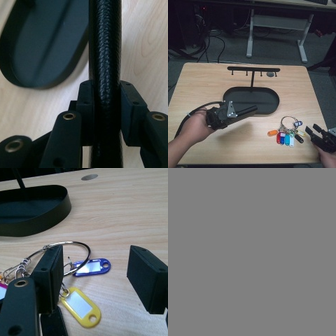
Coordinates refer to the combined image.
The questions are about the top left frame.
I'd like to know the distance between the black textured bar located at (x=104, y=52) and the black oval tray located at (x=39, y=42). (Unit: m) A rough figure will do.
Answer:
roughly 0.22 m
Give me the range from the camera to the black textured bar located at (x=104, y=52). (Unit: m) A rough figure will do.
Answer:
roughly 0.09 m
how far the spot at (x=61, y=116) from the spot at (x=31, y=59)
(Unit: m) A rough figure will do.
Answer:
roughly 0.24 m
